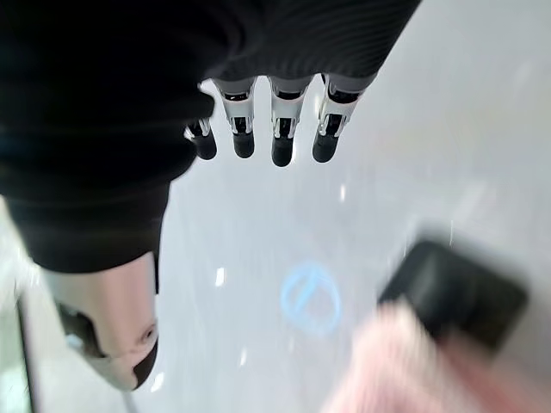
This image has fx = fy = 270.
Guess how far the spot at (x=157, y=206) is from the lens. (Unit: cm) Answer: 6.3
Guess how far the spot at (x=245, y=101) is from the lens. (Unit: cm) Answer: 14.4
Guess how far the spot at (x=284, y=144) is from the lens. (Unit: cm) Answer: 17.4
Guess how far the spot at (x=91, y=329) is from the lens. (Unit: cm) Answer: 6.4
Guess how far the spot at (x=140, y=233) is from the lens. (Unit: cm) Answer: 6.1
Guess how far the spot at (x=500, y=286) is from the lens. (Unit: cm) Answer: 16.8
